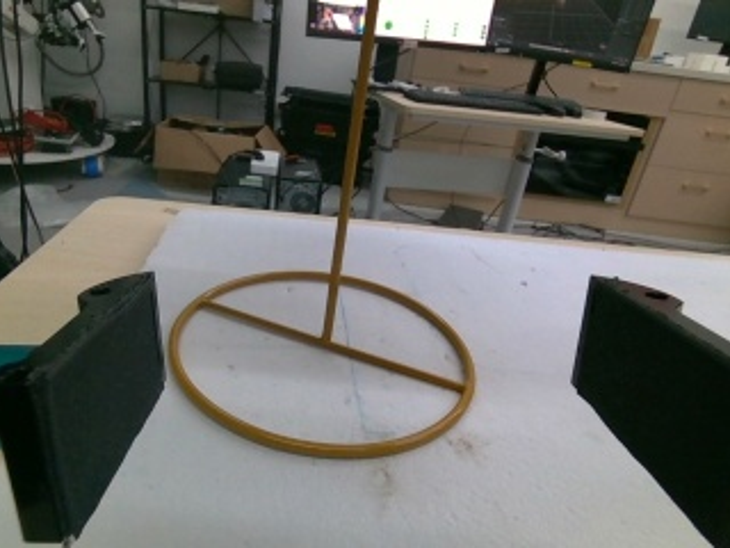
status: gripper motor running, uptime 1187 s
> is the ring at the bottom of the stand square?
no, the ring at the bottom of the stand is round.
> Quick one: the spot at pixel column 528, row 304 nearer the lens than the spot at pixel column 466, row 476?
No
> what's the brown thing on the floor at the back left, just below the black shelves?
an open cardboard box
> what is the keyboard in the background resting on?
the keyboard is on the desk in front of the monitors.
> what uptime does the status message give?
1187 s
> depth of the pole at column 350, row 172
0.23 metres
